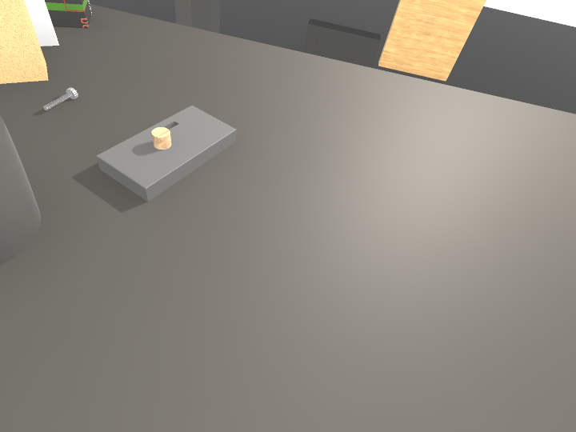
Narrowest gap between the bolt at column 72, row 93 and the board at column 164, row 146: 3.3 inches
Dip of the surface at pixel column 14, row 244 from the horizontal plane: 85 degrees
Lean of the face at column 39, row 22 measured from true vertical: 15 degrees
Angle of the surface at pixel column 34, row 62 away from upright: 0 degrees
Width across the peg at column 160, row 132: 0.5 inches
